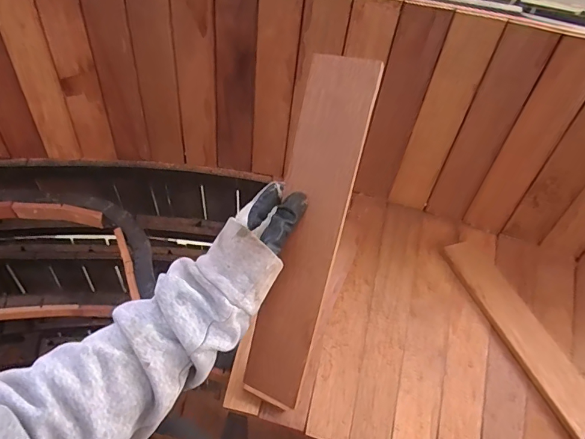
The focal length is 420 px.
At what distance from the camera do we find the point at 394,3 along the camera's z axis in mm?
580

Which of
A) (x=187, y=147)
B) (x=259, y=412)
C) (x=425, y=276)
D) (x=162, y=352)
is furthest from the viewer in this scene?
(x=187, y=147)

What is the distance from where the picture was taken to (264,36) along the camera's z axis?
0.64 meters

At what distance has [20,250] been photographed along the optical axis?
0.94 meters

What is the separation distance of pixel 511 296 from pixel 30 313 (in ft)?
3.10

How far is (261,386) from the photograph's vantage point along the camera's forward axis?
426 mm

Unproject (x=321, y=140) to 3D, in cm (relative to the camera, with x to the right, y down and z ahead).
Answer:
(2.6, -7.2, 38.3)

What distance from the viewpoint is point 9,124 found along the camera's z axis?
730 millimetres

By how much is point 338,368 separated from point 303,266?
0.23 meters

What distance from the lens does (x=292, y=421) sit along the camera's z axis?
520 millimetres

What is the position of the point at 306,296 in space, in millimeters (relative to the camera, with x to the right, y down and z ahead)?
(13, 73, 397)

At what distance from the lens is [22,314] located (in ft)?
2.90

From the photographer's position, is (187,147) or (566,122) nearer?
(566,122)

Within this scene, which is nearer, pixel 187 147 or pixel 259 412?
pixel 259 412

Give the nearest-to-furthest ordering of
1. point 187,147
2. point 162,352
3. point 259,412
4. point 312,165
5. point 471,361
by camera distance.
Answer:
point 162,352
point 312,165
point 259,412
point 471,361
point 187,147

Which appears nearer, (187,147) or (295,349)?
(295,349)

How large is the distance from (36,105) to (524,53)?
2.523ft

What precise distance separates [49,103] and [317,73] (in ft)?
1.82

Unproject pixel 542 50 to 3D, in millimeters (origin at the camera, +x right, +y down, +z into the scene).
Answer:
(331, -224, 572)

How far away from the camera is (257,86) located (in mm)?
690

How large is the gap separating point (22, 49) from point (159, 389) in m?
0.60

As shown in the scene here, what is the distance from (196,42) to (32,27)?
249 mm

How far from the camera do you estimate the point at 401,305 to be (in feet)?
2.10
